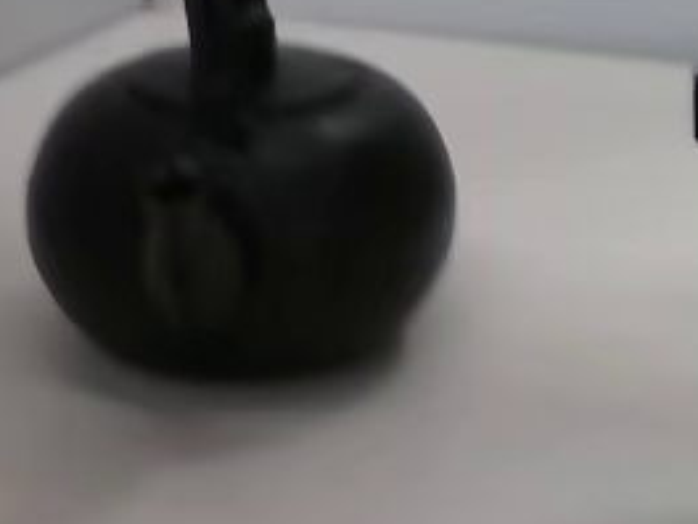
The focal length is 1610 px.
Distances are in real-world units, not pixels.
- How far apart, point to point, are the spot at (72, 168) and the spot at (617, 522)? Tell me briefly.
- My estimate is 7.3 in.
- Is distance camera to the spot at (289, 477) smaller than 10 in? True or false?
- False
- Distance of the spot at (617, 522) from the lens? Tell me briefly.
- Roughly 16.6 in.
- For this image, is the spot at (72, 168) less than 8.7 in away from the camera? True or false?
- False
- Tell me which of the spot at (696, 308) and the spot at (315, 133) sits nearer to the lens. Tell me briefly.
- The spot at (315, 133) is nearer the lens.
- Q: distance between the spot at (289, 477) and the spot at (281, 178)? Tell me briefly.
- Roughly 3.3 in.
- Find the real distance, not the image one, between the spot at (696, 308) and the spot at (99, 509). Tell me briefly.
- 8.8 in or so.
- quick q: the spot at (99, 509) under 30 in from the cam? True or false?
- True
